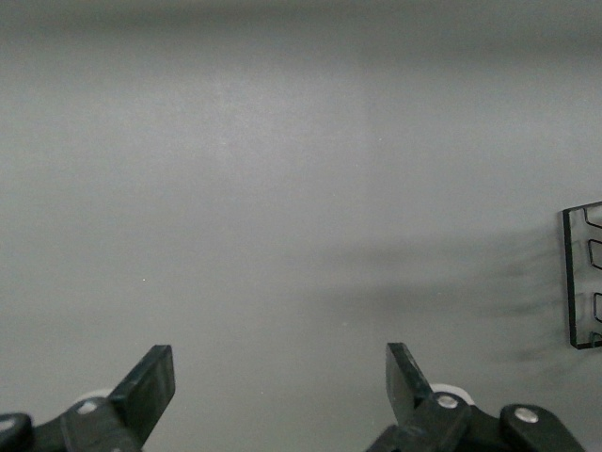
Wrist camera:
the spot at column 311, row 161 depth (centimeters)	54
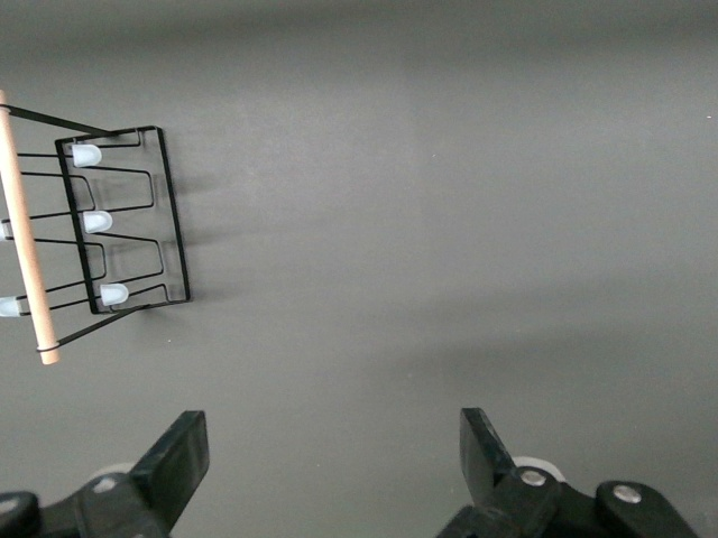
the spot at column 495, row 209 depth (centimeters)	56
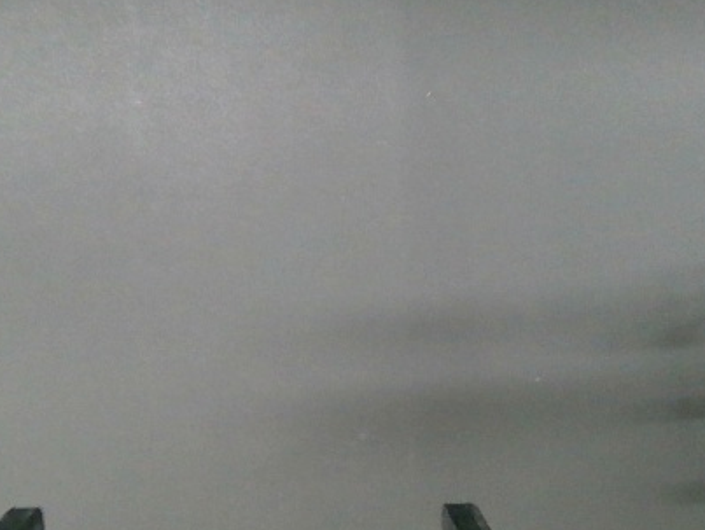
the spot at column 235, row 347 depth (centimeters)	57
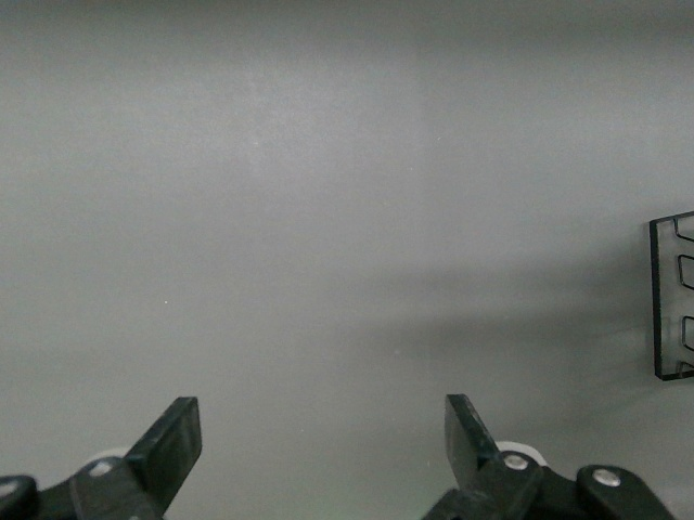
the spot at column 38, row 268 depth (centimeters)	57
